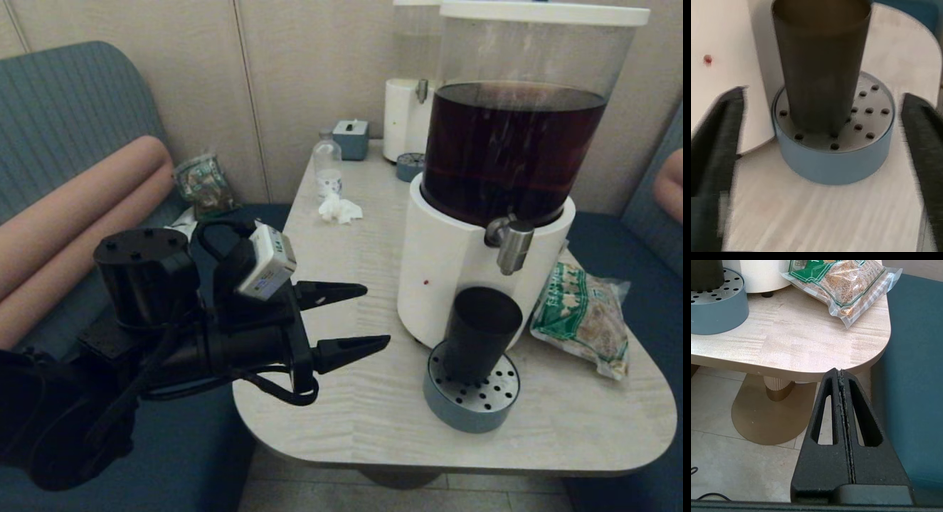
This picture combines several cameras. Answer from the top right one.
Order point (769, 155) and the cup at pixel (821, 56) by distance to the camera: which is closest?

the cup at pixel (821, 56)

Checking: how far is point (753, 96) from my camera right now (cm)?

31.6 centimetres

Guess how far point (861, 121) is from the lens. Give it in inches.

13.1 inches

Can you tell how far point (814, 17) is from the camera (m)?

0.294 metres

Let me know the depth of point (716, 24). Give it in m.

0.254 metres

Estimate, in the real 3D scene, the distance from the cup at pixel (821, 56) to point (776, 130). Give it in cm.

12.5 centimetres

